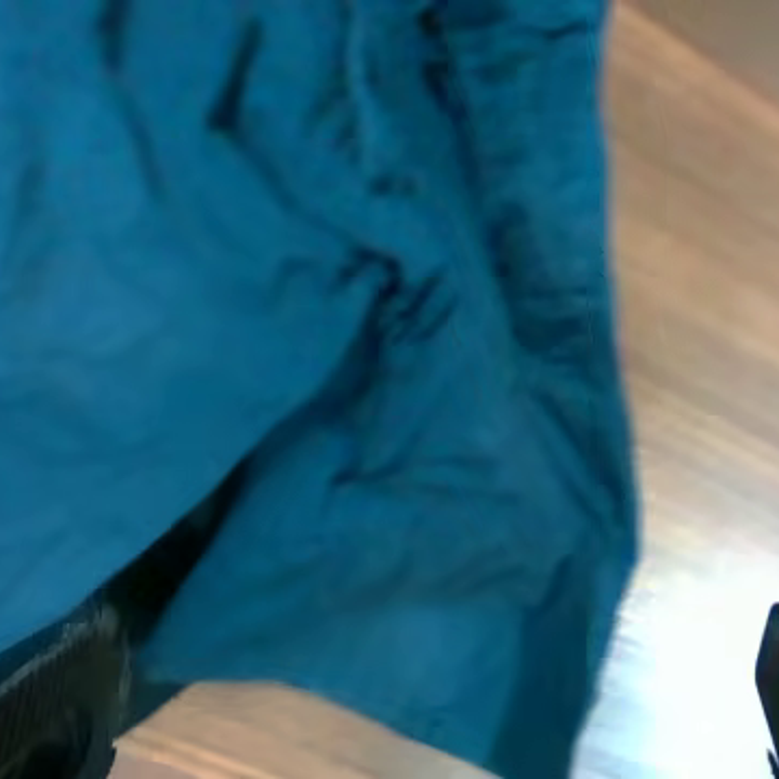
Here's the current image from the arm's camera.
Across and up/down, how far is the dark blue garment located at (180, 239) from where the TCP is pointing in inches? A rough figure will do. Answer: Left 4 inches / up 1 inch
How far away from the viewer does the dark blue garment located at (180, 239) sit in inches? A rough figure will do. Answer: 9 inches
